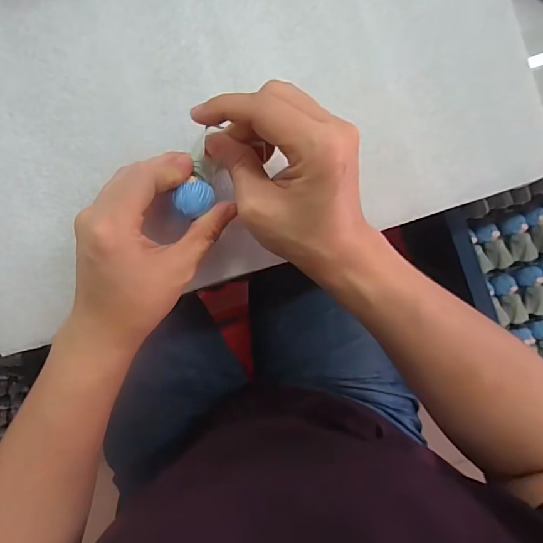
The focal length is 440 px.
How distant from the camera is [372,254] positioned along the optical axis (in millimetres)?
244

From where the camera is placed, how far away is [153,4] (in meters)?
0.28

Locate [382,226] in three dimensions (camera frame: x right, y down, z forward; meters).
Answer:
(0.073, -0.032, 0.310)

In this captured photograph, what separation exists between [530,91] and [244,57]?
206 mm

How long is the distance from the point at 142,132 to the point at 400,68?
0.19 m

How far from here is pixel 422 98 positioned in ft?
1.04

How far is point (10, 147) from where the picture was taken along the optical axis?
25.8 cm

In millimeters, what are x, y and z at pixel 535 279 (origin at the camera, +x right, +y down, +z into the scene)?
(305, 7, 560)

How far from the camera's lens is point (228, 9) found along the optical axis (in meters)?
0.29

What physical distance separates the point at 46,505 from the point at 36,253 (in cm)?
14.9

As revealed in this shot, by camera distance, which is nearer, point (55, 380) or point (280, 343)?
point (55, 380)

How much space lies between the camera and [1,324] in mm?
259

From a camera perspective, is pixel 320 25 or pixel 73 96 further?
pixel 320 25

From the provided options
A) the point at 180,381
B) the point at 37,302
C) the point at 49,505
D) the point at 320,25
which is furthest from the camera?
the point at 180,381

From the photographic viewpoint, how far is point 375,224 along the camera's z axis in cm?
31.1

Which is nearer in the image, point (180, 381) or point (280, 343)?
point (180, 381)

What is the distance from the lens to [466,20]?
1.047 feet

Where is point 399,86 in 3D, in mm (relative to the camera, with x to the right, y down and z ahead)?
(88, -131, 315)

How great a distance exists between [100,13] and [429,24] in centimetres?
22.8

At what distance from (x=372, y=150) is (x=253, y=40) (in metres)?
0.11

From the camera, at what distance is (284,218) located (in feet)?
0.74

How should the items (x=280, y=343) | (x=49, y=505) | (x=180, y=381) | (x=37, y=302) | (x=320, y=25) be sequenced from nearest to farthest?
(x=49, y=505) → (x=37, y=302) → (x=320, y=25) → (x=180, y=381) → (x=280, y=343)
